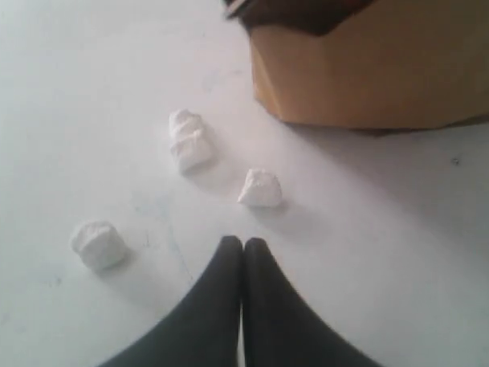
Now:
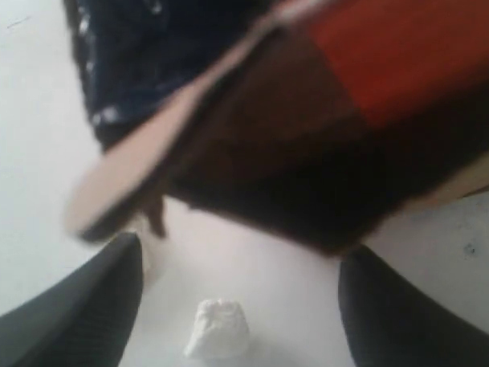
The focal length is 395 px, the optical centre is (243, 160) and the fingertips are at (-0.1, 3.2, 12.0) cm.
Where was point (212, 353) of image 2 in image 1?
[256, 202]
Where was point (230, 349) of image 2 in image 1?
[268, 199]
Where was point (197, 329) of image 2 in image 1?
[246, 185]
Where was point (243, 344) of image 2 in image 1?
[277, 197]
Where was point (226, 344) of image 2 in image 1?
[266, 195]
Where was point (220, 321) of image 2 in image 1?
[262, 181]
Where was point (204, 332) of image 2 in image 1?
[251, 186]
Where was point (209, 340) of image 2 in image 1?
[254, 192]
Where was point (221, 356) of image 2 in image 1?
[262, 205]
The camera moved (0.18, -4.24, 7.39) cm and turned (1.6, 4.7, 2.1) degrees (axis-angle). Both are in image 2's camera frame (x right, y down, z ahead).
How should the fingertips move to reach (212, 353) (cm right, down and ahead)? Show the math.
Match in image 1: (256, 202)
Lens distortion: small
Without the rotation = (256, 202) rotated by (-1.6, -4.7, -2.1) degrees = (225, 213)
Parallax in y = 213 - 353 = -140 px
Pixels from centre = 213 - 160 = 53 px
Depth = (focal length · move down - pixels from centre · move ahead) / parallax = (395 · (-4.24) - 53 · 7.39) / (-140) = (-1674.8 - 391.67) / (-140) = -2066.47 / (-140) = 14.8 cm
Right of the camera = (x - centre x) · depth / focal length = (212 - 243) · 14.8 / 395 = -1.2 cm
Down from the camera = (y - centre y) · depth / focal length = (353 - 160) · 14.8 / 395 = 7.2 cm
From the fingertips = (right, down, depth) - fingertips = (-1.2, 7.2, 14.8) - (-0.1, 3.2, 12.0) = (-1.1, 4.0, 2.8) cm
Is that point where the fingertips would close? no
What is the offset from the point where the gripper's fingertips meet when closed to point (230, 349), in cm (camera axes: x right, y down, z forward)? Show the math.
Match in image 1: (268, 199)
Lens distortion: small
Without the rotation = (268, 199) rotated by (-1.6, -4.7, -2.1) degrees = (237, 210)
Parallax in y = 210 - 349 = -139 px
Pixels from centre = 210 - 160 = 50 px
Depth = (focal length · move down - pixels from centre · move ahead) / parallax = (395 · (-4.24) - 50 · 7.39) / (-139) = (-1674.8 - 369.5) / (-139) = -2044.3 / (-139) = 14.7 cm
Right of the camera = (x - centre x) · depth / focal length = (230 - 243) · 14.7 / 395 = -0.5 cm
Down from the camera = (y - centre y) · depth / focal length = (349 - 160) · 14.7 / 395 = 7.0 cm
From the fingertips = (right, down, depth) - fingertips = (-0.5, 7.0, 14.7) - (-0.1, 3.2, 12.0) = (-0.4, 3.8, 2.7) cm
Is that point where the fingertips would close? no
